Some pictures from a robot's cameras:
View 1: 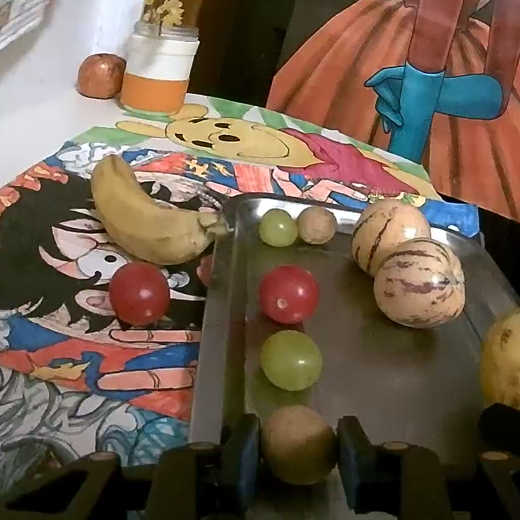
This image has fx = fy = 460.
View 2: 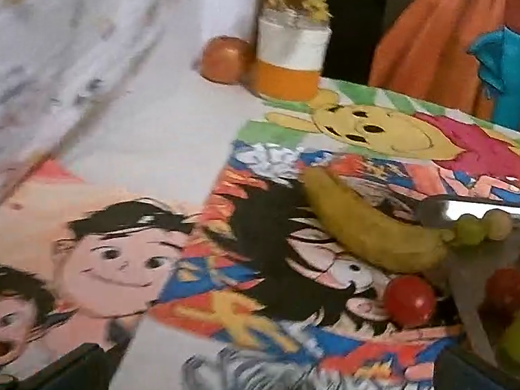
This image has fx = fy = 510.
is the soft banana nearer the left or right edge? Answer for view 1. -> Left
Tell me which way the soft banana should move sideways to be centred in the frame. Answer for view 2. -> Left
